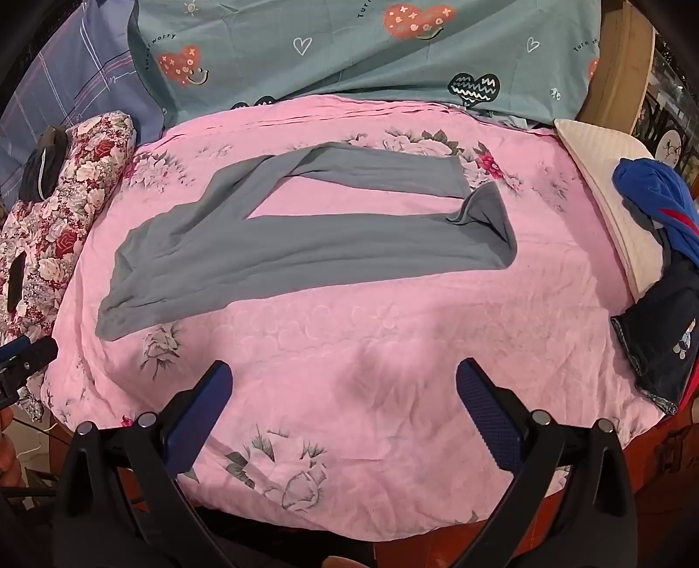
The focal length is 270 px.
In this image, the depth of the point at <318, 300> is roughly 31 cm.
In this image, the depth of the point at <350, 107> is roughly 52 cm.
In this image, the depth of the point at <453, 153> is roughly 45 cm.
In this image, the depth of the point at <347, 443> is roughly 22 cm.
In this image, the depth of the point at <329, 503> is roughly 19 cm.
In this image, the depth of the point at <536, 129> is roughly 52 cm.
